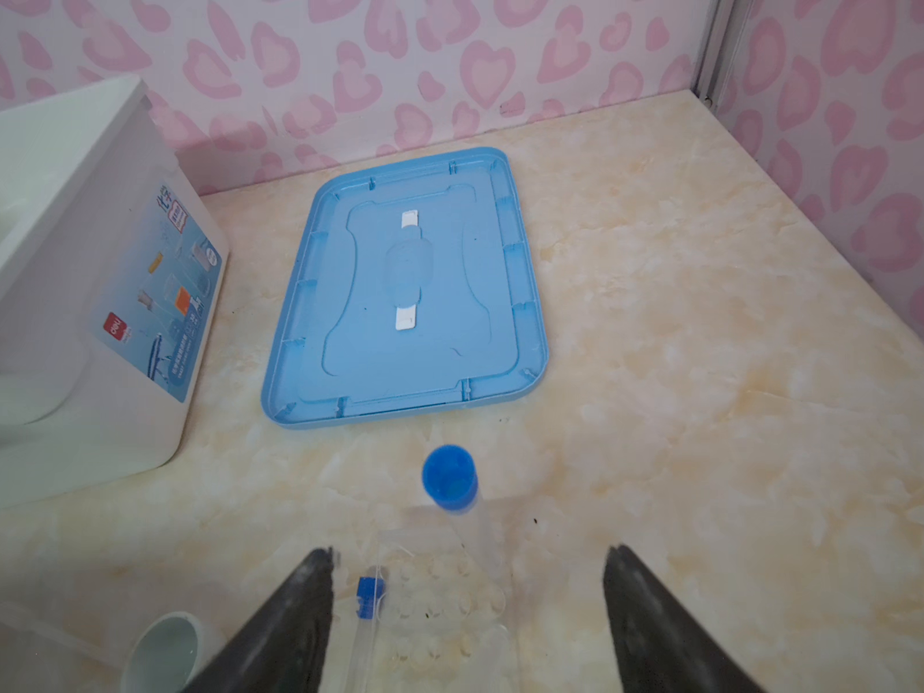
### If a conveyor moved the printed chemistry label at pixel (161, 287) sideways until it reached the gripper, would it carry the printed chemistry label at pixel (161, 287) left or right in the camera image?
Right

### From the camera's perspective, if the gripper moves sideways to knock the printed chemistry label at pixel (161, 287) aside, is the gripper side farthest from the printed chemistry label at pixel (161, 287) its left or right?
Right

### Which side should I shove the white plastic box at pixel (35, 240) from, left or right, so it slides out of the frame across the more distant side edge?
Left

